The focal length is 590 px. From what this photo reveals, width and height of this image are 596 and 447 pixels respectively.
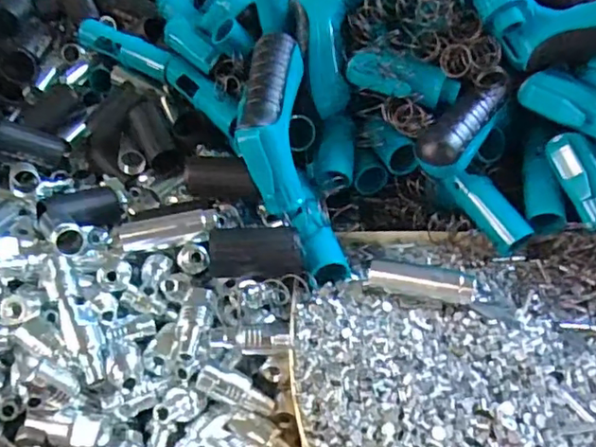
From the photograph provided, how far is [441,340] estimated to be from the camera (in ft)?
1.228

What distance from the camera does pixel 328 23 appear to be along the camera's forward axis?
0.483m

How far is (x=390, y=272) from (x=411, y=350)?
0.063 metres

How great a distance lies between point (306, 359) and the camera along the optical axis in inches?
14.63

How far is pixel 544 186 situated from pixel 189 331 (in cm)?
29.5

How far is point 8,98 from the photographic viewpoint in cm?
62.2

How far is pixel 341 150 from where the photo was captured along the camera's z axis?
1.568 feet

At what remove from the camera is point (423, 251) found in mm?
467

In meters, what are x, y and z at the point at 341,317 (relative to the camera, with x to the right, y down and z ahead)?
(0.029, 0.063, 0.393)

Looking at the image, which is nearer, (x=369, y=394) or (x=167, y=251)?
(x=369, y=394)

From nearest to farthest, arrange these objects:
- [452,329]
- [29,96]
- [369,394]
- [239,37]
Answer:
[369,394], [452,329], [239,37], [29,96]

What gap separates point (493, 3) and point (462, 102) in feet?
0.238

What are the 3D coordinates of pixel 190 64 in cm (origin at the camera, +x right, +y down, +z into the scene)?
(-10.5, -15.5, 57.7)

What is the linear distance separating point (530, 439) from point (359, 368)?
10.0 centimetres

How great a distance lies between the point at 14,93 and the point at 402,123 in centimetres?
42.4

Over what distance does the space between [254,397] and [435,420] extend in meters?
0.114

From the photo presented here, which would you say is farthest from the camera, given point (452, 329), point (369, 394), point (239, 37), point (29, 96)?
point (29, 96)

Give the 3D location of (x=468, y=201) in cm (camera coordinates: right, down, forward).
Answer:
(13.5, -1.8, 46.8)

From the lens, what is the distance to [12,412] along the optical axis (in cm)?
37.2

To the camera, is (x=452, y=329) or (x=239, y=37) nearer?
(x=452, y=329)

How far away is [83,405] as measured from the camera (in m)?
0.368

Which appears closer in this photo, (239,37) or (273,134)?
(273,134)

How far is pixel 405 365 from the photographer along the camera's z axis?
1.154 ft
